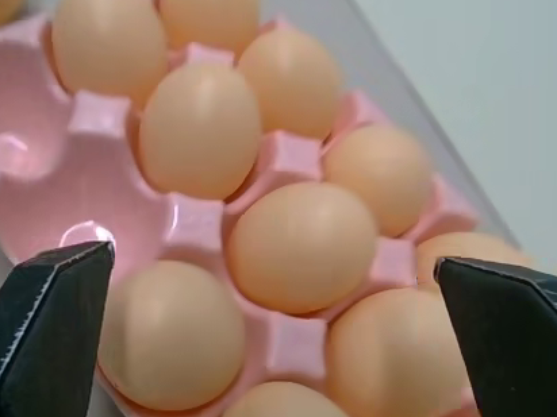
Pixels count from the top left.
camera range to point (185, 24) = 8 in
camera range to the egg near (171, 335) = 5 in
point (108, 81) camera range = 7 in
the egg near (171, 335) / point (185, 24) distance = 5 in
